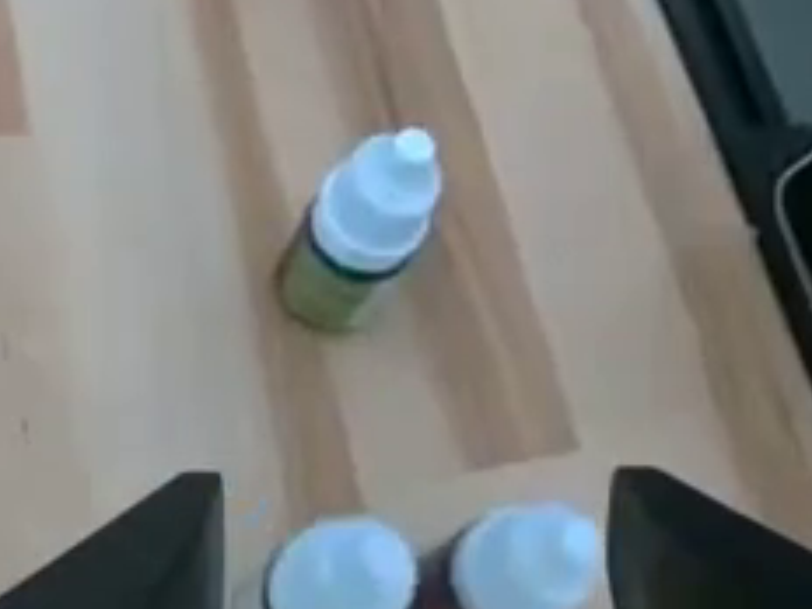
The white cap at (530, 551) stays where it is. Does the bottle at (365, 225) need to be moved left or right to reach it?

right

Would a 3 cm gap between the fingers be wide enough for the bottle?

yes

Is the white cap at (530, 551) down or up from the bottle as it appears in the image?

down

